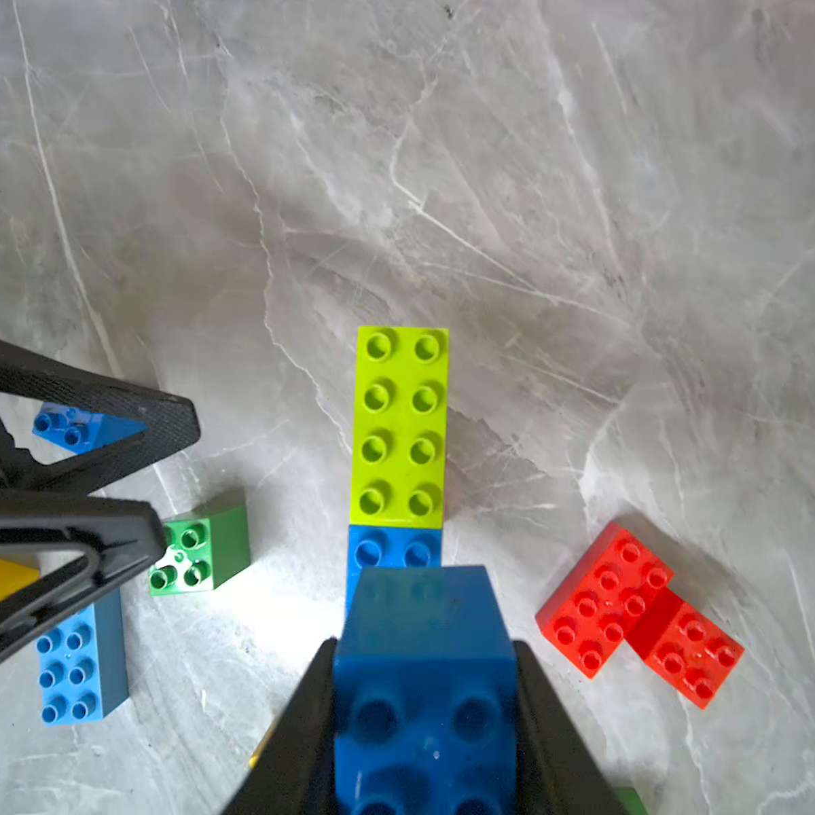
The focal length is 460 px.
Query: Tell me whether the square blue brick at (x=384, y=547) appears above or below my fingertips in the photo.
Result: above
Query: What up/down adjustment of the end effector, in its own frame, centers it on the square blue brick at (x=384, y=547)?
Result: 2.0 cm down
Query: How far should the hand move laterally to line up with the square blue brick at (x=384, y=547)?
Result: 1.5 cm to the left
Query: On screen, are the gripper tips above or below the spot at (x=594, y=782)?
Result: above
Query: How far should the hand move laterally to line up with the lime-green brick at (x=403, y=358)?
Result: 0.9 cm to the left
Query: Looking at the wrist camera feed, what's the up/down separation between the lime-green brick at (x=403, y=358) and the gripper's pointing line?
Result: 3.2 cm up
